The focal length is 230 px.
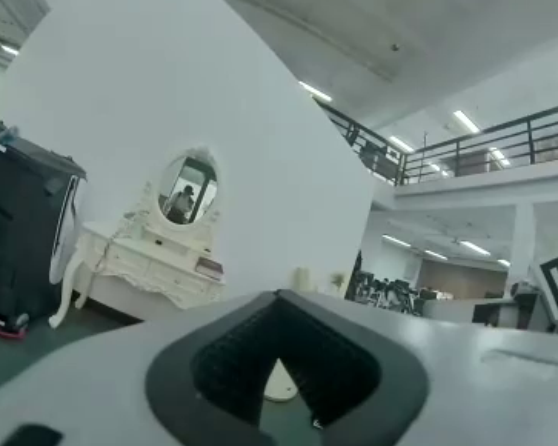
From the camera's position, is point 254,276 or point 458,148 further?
point 458,148

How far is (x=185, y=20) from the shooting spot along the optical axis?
157.2cm

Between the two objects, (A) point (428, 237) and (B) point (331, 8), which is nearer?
(B) point (331, 8)

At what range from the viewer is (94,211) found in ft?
4.936

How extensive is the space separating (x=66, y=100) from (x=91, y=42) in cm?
60.8

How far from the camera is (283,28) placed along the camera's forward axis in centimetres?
423.8

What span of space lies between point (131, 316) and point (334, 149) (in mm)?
2345

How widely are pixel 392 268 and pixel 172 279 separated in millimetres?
6234

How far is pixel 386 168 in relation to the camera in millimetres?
4396

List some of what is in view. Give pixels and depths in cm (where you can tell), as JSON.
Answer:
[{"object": "white dressing table", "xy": [163, 239], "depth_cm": 166.9}, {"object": "black cabinet", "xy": [19, 229]}]

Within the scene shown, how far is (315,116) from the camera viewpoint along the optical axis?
207.2 centimetres

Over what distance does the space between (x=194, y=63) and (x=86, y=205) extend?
1.495 metres

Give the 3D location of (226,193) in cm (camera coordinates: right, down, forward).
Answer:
(-42.6, -23.9, 184.5)

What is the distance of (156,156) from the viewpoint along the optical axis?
5.363 ft

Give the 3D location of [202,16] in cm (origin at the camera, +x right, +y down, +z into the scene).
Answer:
(-74.1, -196.4, 162.0)

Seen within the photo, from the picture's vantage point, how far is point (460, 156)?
3287mm

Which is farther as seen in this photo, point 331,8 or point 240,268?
point 331,8

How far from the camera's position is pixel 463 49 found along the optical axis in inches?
124.10
